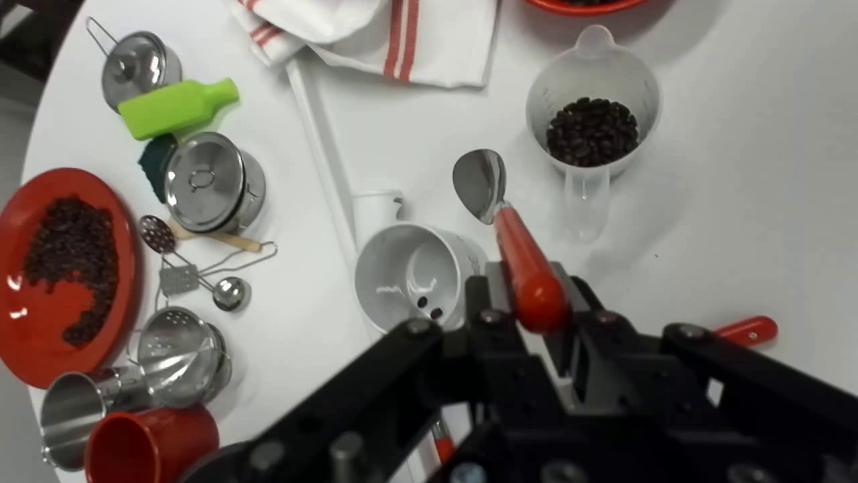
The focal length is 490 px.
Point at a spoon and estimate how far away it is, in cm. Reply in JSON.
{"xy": [230, 294], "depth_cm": 50.8}
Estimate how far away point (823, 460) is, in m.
0.095
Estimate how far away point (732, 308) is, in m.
0.356
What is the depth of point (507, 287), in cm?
15.5
